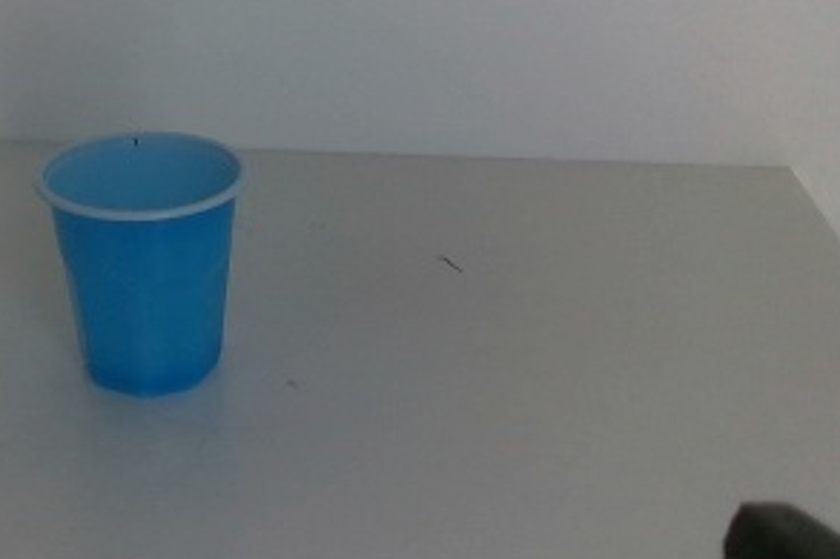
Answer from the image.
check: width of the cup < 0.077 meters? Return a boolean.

true

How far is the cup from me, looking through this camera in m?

0.414 meters

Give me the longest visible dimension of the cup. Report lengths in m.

0.092 meters

